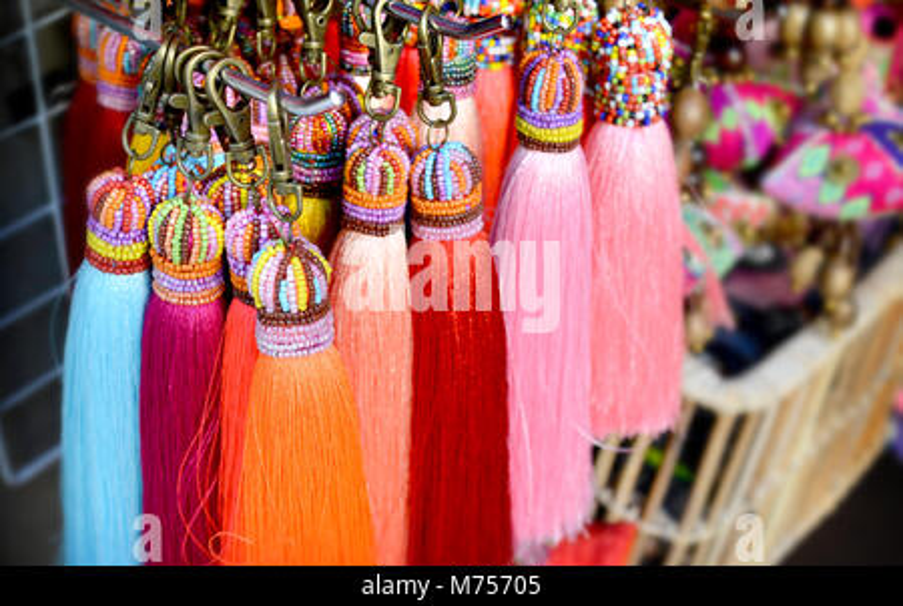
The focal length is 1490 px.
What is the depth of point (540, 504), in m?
0.57
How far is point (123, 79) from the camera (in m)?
0.54
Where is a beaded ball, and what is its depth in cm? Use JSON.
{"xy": [291, 299], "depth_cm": 46.2}
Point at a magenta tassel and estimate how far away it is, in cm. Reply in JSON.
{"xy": [177, 422], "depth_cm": 50.0}
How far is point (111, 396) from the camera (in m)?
0.51
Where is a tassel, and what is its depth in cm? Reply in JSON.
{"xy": [564, 314], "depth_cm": 53.7}
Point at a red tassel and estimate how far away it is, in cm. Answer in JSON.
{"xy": [456, 372], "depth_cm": 50.6}
